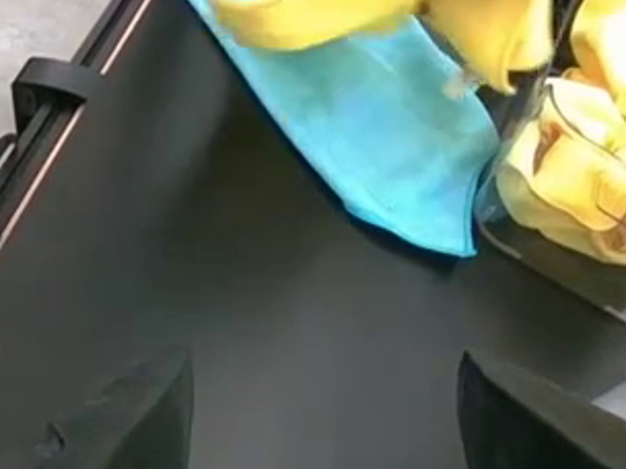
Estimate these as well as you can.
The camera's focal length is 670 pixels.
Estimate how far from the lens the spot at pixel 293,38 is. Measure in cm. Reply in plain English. The distance between the lens and the spot at pixel 293,38 is 37.6 cm.
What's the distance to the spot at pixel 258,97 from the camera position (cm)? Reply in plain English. The spot at pixel 258,97 is at a depth of 44.9 cm.
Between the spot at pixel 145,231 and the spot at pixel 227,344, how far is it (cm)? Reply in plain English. distance from the spot at pixel 227,344 to the spot at pixel 145,231 is roughly 7.8 cm
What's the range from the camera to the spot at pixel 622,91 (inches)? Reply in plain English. The spot at pixel 622,91 has a depth from the camera of 17.9 in.
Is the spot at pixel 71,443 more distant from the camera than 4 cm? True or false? true
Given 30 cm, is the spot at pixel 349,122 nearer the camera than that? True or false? false
